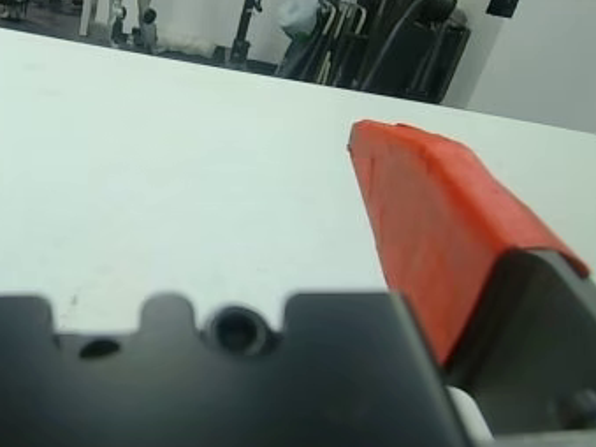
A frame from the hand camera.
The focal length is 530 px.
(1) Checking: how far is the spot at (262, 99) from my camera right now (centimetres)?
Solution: Around 56.3 cm.
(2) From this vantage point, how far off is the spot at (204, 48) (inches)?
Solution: Around 121.4 in.
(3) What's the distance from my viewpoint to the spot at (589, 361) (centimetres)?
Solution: Around 7.9 cm.
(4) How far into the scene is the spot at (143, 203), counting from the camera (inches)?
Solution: Around 12.1 in.
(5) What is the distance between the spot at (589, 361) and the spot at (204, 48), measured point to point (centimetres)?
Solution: Around 324.2 cm.
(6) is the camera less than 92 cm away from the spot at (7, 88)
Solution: Yes.
